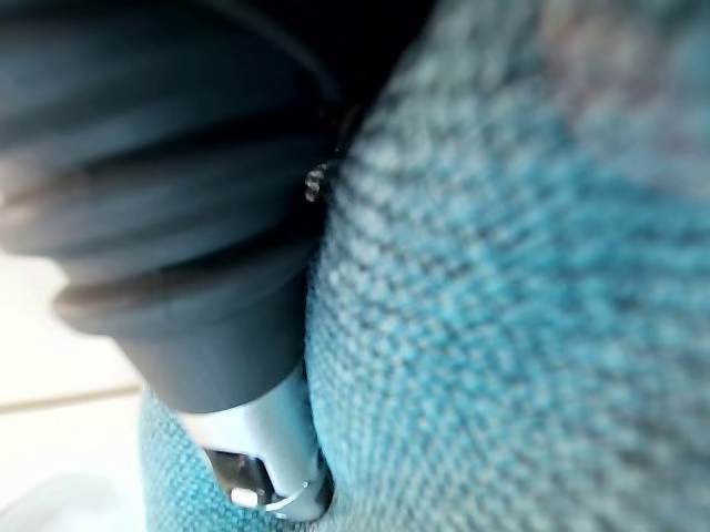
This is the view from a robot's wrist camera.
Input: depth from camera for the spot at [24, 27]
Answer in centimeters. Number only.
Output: 3.6
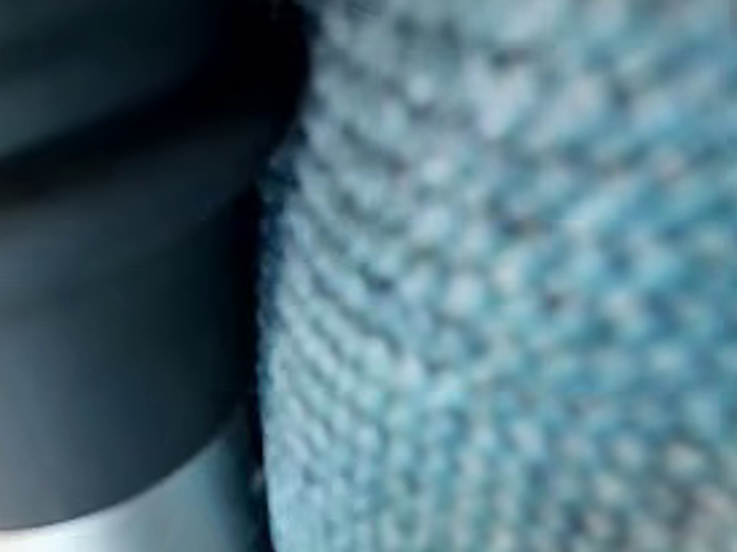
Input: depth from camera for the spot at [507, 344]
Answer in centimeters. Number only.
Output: 5.4
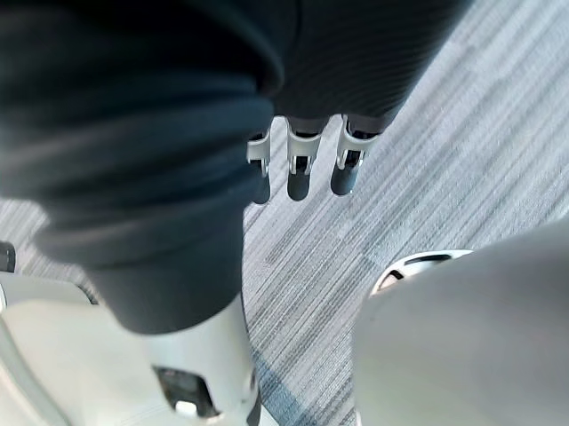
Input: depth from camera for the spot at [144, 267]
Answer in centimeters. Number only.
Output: 5.8
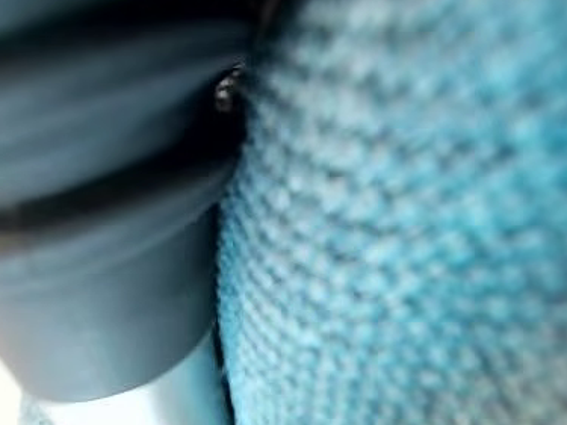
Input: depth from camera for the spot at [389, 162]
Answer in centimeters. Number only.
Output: 4.9
